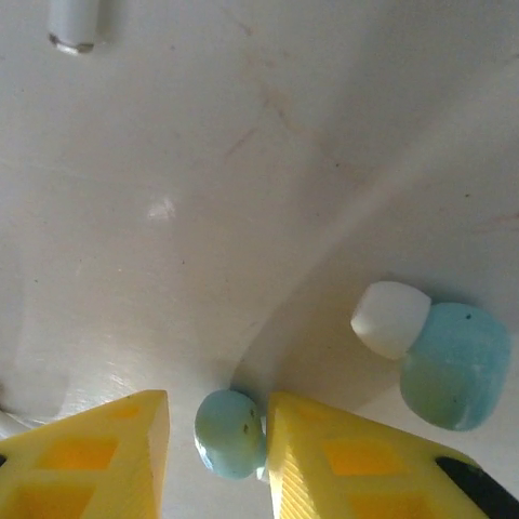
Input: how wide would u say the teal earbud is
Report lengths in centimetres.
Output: 1.5 centimeters
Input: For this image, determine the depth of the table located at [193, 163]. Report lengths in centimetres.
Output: 6.9 centimeters
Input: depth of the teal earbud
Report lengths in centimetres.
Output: 8.7 centimeters
